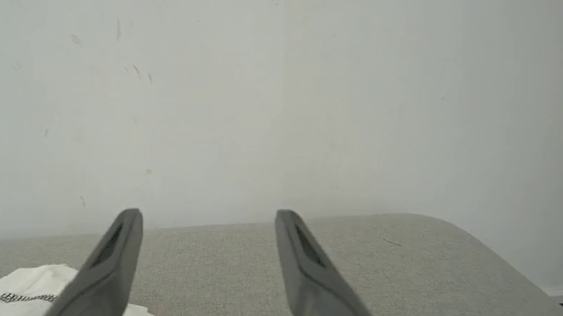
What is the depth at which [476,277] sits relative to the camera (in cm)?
40.0

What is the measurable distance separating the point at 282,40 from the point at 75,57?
298mm

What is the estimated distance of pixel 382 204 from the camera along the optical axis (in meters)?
0.65

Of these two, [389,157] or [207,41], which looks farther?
[389,157]

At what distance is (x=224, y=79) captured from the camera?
51.7 cm

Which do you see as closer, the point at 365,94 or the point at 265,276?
the point at 265,276

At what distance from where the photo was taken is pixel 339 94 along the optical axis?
557mm

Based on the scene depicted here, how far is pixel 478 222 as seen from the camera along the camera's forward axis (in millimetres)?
692

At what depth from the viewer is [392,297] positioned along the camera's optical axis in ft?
1.15

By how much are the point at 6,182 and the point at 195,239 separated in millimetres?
365

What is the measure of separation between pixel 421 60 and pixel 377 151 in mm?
146

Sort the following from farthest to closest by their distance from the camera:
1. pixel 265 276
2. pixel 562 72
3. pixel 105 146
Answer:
pixel 562 72, pixel 105 146, pixel 265 276

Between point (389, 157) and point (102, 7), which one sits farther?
point (389, 157)

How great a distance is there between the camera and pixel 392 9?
1.719 ft

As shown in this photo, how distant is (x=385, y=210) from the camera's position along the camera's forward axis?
0.65 meters

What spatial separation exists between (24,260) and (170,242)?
18.0cm

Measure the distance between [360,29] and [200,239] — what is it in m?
0.36

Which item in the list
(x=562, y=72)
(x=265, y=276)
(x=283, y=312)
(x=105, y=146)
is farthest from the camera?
(x=562, y=72)

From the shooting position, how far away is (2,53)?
44.3 centimetres

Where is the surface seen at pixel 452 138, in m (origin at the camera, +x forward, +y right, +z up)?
(0.618, 0.265, 0.030)

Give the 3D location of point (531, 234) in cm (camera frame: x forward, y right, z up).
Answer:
(72.3, 45.3, -14.3)

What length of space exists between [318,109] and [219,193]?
209mm

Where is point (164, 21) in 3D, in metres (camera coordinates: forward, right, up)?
(0.473, -0.161, 0.189)
